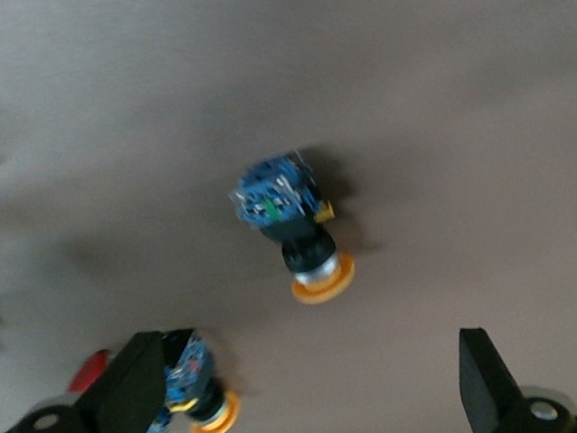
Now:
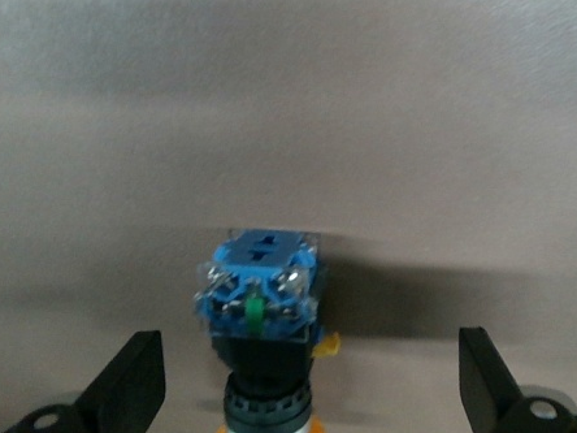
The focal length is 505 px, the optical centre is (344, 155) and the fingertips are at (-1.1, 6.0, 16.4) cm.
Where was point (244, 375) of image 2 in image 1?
[284, 241]
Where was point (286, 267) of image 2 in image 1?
[275, 179]
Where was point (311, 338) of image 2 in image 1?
[307, 213]
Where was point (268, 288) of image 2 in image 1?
[270, 193]
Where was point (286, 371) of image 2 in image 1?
[305, 233]
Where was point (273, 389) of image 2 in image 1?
[302, 243]
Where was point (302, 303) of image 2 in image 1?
[291, 196]
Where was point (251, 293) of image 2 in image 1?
[264, 199]
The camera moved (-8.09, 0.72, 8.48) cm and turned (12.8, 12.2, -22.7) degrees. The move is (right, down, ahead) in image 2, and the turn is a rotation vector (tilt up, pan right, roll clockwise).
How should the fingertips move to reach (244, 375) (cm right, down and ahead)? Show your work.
Match in image 1: (284, 241)
Lens distortion: small
Corrected for the turn = (284, 241) rotated by (-12.8, -12.2, 22.7) degrees = (109, 313)
Parallax in x = 109 - 244 = -135 px
Pixels from centre = 109 - 344 = -235 px
Depth = (focal length * move right - pixels from centre * move ahead) / parallax = (505 * (-8.09) - (-235) * 8.48) / (-135) = (-4085.45 - (-1992.8)) / (-135) = -2092.65 / (-135) = 15.5 cm
Right of the camera = (x - centre x) * depth / focal length = (244 - 344) * 15.5 / 505 = -3.1 cm
Down from the camera = (y - centre y) * depth / focal length = (375 - 155) * 15.5 / 505 = 6.8 cm
Offset = (right, down, depth) - fingertips = (-3.1, 6.8, 15.5) - (-1.1, 6.0, 16.4) = (-2.0, 0.8, -0.9) cm
Between the fingers? maybe
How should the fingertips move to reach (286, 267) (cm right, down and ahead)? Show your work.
Match in image 1: (275, 179)
Lens distortion: small
Corrected for the turn = (275, 179) rotated by (-12.8, -12.2, 22.7) degrees = (131, 243)
Parallax in x = 131 - 286 = -155 px
Pixels from centre = 131 - 344 = -213 px
Depth = (focal length * move right - pixels from centre * move ahead) / parallax = (505 * (-8.09) - (-213) * 8.48) / (-155) = (-4085.45 - (-1806.24)) / (-155) = -2279.21 / (-155) = 14.7 cm
Right of the camera = (x - centre x) * depth / focal length = (286 - 344) * 14.7 / 505 = -1.7 cm
Down from the camera = (y - centre y) * depth / focal length = (267 - 155) * 14.7 / 505 = 3.3 cm
Offset = (right, down, depth) - fingertips = (-1.7, 3.3, 14.7) - (-1.1, 6.0, 16.4) = (-0.6, -2.7, -1.7) cm
Between the fingers? no
